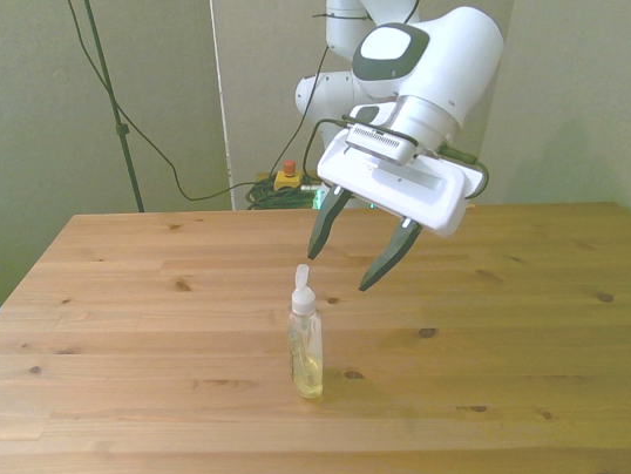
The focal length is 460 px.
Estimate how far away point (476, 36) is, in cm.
52.1
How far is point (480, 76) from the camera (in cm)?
53.0
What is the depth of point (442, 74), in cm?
52.6
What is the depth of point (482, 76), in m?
0.532
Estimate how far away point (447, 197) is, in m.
0.508
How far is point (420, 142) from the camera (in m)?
0.528
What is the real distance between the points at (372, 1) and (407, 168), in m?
0.331
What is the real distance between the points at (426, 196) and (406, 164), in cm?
5.1
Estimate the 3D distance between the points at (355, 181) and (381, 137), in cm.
6.3
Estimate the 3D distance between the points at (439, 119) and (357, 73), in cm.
13.5
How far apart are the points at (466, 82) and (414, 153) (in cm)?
9.6
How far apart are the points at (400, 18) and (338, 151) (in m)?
0.275
